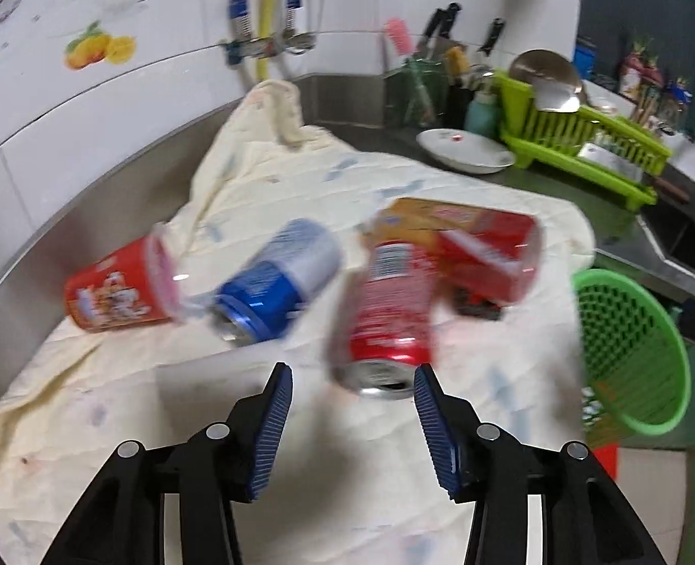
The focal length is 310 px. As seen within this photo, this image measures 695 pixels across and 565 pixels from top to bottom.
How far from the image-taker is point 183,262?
0.324 m

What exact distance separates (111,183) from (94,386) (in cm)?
21.7

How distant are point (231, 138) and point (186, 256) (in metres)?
0.192

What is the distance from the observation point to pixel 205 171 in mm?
367

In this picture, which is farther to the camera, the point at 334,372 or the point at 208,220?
the point at 208,220

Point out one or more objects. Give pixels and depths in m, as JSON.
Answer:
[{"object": "red printed plastic cup", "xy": [119, 289], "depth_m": 0.208}, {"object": "red soda can", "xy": [392, 314], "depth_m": 0.194}]

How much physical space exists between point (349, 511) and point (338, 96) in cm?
73.6

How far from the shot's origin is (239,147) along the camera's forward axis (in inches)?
16.66

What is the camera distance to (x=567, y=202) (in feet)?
1.285

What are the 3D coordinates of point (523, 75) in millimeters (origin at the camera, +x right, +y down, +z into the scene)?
(327, -391, 426)

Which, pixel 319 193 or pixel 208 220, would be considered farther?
pixel 319 193

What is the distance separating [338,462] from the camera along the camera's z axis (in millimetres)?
186

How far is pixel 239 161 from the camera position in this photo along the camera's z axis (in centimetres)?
43.5

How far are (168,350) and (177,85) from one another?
35.0 cm

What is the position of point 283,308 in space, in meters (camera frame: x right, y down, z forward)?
(-0.045, 0.018, 0.222)

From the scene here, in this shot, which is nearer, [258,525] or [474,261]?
[258,525]

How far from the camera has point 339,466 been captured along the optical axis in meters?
0.184

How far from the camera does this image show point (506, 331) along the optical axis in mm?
259
